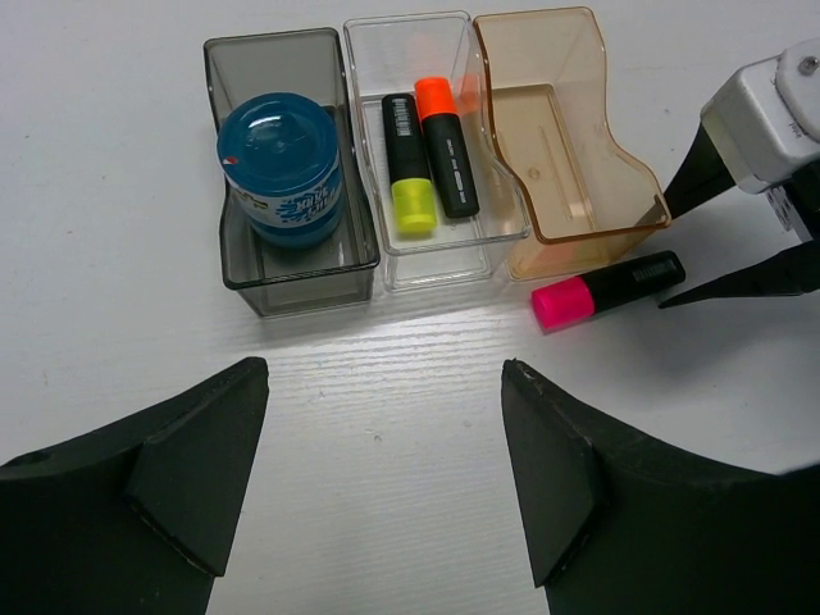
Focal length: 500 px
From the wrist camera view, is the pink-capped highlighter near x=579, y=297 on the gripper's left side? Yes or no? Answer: No
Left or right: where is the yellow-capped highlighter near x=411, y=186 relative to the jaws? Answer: right
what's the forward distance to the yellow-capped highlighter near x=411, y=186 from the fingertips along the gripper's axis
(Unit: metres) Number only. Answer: 0.188
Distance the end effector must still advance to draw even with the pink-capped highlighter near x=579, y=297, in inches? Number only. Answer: 4.9
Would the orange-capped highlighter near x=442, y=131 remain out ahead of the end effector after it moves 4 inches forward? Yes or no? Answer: Yes
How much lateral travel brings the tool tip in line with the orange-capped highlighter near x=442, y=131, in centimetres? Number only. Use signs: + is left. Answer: -3.2
